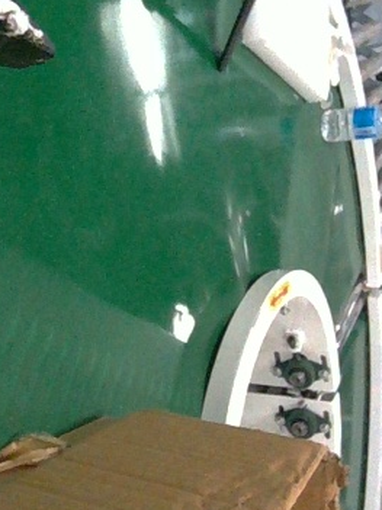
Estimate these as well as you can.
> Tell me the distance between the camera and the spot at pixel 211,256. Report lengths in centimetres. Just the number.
70.3
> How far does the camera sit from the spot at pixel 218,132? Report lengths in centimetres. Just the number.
71.9
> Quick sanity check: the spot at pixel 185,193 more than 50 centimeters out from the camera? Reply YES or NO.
YES
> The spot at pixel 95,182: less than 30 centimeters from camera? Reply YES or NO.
NO
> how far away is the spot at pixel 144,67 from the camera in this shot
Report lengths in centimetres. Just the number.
56.7
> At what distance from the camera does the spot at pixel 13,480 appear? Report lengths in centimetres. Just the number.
35.0
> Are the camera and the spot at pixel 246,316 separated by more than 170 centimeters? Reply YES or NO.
NO
